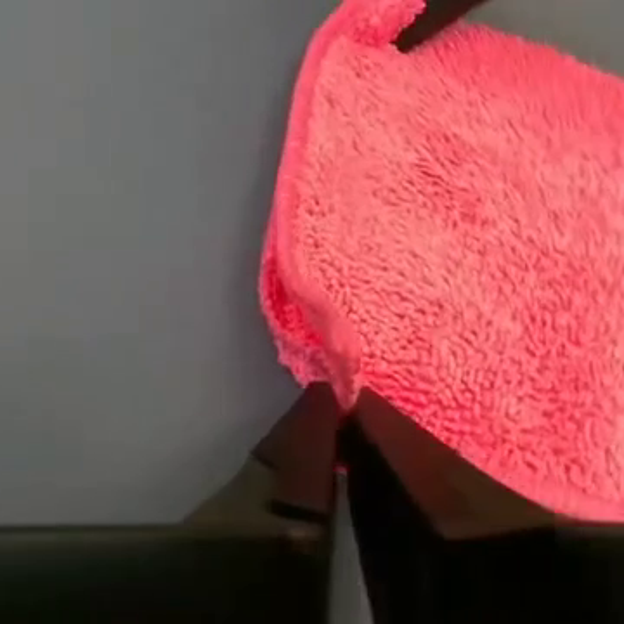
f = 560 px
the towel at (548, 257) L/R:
right
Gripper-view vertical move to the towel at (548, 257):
up
